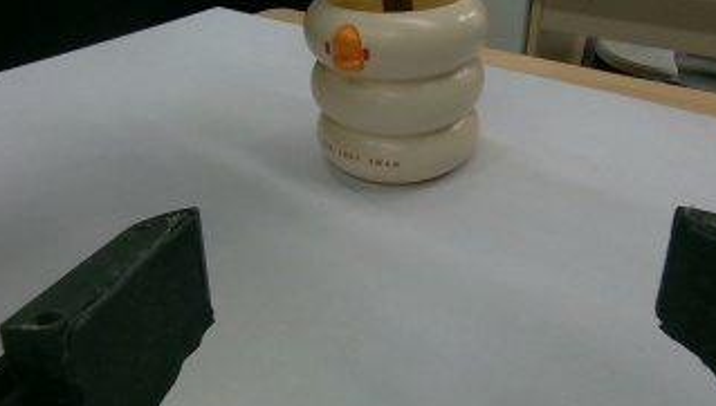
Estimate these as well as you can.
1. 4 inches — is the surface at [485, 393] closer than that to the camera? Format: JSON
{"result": false}
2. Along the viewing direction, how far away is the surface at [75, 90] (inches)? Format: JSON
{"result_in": 17.4}
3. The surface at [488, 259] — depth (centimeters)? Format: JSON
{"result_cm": 23.7}
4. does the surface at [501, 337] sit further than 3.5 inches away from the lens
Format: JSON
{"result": true}
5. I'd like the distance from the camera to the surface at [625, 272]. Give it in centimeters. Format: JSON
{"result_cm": 22.2}
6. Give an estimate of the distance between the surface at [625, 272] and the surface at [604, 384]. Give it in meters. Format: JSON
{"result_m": 0.066}
